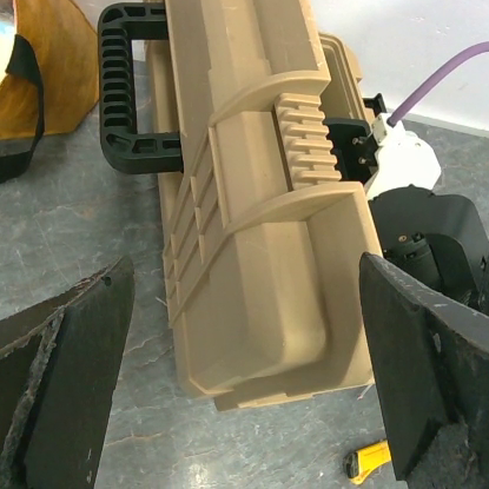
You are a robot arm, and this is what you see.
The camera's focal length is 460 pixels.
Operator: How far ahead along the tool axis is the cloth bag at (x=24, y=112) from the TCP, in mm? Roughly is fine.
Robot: 274 millimeters from the fingertips.
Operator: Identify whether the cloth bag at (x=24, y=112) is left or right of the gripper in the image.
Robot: Pretty sure it's left.
